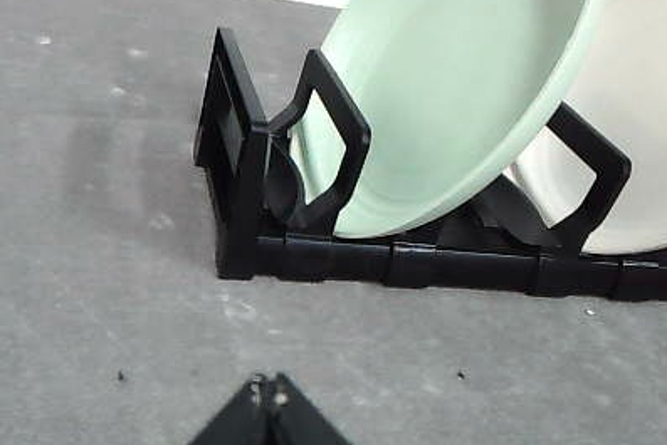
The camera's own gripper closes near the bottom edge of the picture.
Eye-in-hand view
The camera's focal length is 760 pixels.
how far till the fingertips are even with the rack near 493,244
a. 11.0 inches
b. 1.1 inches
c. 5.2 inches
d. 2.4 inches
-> a. 11.0 inches
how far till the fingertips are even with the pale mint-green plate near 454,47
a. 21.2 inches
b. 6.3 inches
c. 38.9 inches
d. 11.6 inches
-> d. 11.6 inches
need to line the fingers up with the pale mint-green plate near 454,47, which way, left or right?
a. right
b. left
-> a. right
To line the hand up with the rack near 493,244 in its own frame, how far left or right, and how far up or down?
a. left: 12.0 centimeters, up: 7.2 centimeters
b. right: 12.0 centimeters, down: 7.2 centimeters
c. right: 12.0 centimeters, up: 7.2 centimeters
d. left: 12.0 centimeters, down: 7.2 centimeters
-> b. right: 12.0 centimeters, down: 7.2 centimeters
